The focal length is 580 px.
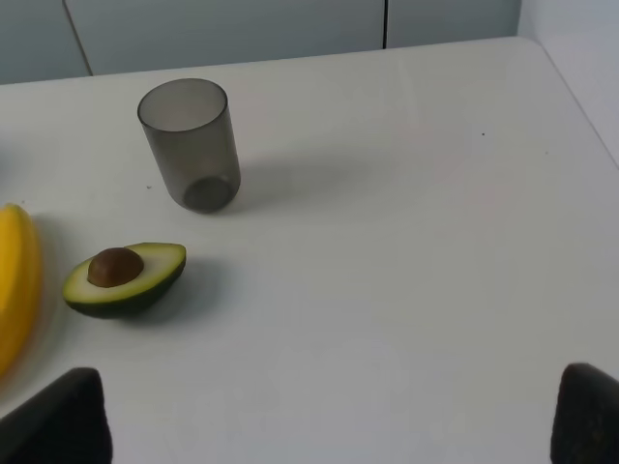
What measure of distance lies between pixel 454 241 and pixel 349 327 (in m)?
0.117

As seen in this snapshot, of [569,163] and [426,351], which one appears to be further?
[569,163]

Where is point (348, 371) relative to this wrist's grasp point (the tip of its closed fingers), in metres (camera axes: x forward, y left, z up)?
(0.279, -0.023, -0.062)

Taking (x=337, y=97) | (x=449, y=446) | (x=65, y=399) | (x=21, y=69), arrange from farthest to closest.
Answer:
(x=21, y=69)
(x=337, y=97)
(x=449, y=446)
(x=65, y=399)

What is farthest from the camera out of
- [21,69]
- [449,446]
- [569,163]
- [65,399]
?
[21,69]

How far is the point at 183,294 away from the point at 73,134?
0.788ft

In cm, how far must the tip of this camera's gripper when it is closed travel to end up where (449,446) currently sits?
27.5

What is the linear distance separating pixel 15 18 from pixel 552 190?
65.1 centimetres

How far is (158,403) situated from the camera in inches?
15.44

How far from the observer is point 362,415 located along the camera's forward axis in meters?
0.378

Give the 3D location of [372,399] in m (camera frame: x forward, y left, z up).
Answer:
(0.384, -0.043, -0.108)

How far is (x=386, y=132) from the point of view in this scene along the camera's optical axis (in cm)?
55.9

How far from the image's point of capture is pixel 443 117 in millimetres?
569

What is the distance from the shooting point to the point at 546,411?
1.224ft

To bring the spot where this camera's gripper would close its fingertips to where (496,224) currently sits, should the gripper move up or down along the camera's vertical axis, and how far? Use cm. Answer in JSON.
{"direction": "up", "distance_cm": 4.0}

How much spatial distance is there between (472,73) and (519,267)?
0.254 m

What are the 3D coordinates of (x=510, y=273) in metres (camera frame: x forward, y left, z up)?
(0.444, -0.154, -0.028)

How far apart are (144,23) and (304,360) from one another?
51.5cm

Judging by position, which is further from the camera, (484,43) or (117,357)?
(484,43)

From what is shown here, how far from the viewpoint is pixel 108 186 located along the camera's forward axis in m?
0.533

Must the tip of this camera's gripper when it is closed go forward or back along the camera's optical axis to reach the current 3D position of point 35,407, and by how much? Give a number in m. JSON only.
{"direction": "back", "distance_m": 0.019}

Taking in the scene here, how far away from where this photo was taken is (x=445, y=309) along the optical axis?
427 mm

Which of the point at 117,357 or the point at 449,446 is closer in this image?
the point at 449,446

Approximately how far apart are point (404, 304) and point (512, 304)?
77 millimetres

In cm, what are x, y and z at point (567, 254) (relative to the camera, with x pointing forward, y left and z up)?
(45.3, -20.0, -1.4)

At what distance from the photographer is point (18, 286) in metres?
0.431

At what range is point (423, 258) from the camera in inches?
18.04
